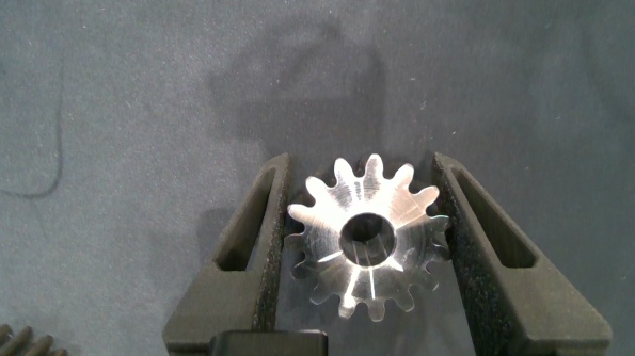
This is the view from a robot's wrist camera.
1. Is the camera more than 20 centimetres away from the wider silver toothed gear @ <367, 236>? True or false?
False.
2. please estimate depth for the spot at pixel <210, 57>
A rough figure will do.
Approx. 12 centimetres.
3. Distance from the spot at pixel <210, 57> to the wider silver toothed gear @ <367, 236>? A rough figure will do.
Approx. 8 centimetres.
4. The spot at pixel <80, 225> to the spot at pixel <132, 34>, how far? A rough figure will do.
Approx. 7 centimetres.
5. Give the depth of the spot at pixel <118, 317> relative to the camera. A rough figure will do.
Approx. 14 centimetres.
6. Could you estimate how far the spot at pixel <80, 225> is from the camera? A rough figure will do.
Approx. 13 centimetres.
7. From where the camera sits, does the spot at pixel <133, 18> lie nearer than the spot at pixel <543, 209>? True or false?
True.
